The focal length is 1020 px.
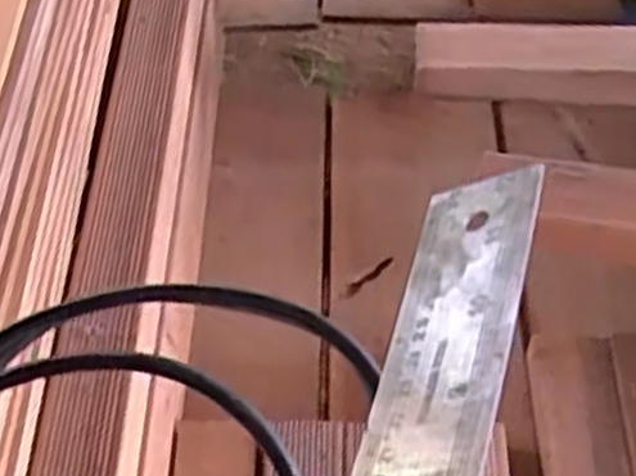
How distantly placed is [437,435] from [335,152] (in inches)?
37.44

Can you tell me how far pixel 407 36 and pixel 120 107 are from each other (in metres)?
1.521

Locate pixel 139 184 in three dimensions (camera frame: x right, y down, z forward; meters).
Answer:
(-0.191, -0.058, 1.089)

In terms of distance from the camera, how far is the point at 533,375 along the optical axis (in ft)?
3.170

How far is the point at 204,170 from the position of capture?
114.5 centimetres

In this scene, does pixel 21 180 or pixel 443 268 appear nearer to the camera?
pixel 443 268

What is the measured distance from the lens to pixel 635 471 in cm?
85.9

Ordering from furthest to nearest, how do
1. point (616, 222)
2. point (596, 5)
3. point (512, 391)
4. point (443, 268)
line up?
point (596, 5) → point (512, 391) → point (616, 222) → point (443, 268)

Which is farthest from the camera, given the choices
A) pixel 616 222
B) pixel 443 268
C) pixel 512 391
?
pixel 512 391

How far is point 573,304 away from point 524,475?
17.6 centimetres

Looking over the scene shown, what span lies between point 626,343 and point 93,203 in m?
0.545

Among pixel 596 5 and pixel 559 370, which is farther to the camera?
pixel 596 5

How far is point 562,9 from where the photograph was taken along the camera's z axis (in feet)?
3.584

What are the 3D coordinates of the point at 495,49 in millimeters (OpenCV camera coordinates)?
(170, -182, 1005)

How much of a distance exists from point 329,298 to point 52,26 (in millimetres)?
388

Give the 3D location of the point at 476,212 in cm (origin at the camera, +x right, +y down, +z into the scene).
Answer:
(4.5, -0.7, 29.4)

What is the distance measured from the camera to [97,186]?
41.95 inches

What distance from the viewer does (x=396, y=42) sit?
2525 millimetres

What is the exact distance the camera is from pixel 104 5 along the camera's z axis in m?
1.067

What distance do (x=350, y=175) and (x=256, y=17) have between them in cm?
34.4

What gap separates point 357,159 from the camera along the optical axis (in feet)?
3.834

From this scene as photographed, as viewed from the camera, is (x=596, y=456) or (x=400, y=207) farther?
(x=400, y=207)

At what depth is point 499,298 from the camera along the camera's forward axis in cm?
26.5
